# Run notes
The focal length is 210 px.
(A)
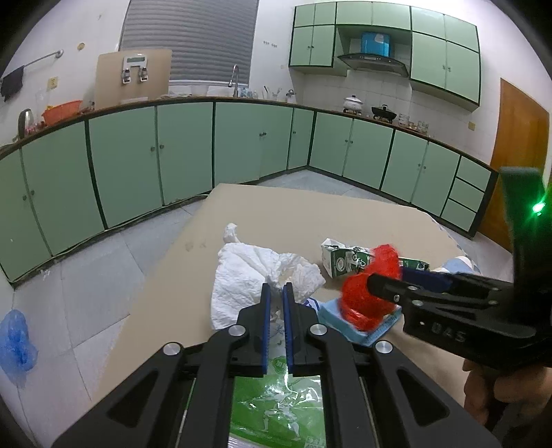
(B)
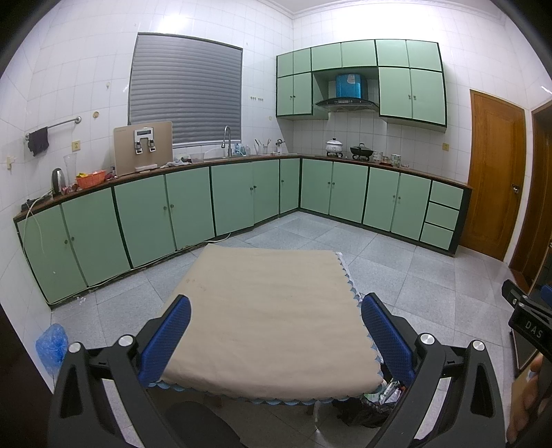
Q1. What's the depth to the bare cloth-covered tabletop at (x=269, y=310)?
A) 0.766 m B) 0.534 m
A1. B

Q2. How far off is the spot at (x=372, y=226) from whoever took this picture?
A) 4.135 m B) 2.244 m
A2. B

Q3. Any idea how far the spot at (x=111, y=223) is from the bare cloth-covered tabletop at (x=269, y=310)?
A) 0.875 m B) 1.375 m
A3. B

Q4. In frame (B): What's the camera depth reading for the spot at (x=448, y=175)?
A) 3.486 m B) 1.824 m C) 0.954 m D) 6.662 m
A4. B

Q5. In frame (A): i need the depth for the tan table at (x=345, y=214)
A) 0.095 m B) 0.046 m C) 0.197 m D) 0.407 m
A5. D

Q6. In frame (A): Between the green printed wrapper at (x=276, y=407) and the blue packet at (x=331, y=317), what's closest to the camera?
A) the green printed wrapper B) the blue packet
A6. A

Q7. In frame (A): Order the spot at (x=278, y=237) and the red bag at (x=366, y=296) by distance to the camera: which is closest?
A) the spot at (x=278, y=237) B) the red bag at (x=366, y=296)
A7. B

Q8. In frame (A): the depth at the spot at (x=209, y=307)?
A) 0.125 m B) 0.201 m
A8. B

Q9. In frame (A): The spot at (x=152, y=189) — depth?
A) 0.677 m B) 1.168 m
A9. B

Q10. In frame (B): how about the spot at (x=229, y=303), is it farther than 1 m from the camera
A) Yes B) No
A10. B

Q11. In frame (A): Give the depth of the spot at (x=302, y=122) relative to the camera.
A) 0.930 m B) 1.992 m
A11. B

